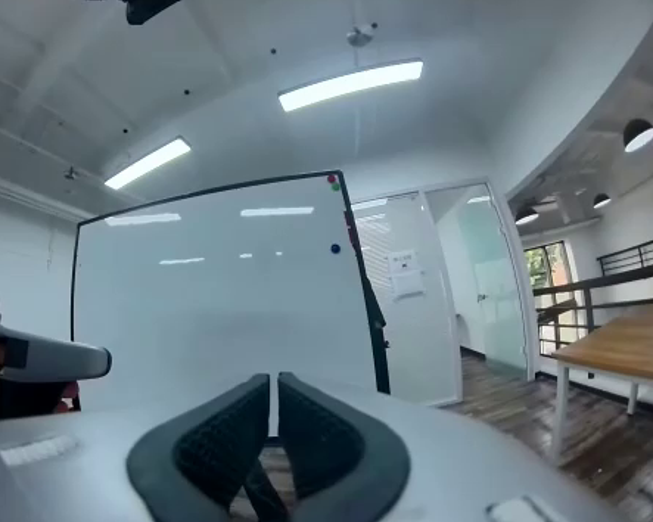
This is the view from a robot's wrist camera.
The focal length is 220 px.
The depth at the magnet seen at <335, 188> is 2.6 ft.
From the viewpoint of this photo, the spot at <202, 70> is 5.4 ft away.
Measured point to point, the magnet seen at <335, 188> and the spot at <148, 331> are 2.7 ft apart.
The spot at <202, 70> lies at a distance from the spot at <103, 190> of about 7.2 ft.
The spot at <314, 298> is at a depth of 2.3 ft.
The spot at <103, 190> sits 6.8 ft from the camera.
Measured in 3D, the distance from the spot at <140, 162> to the spot at <429, 298> is 10.9 ft.
The distance separating the spot at <314, 298> and the spot at <372, 137> is roughly 8.8 ft.
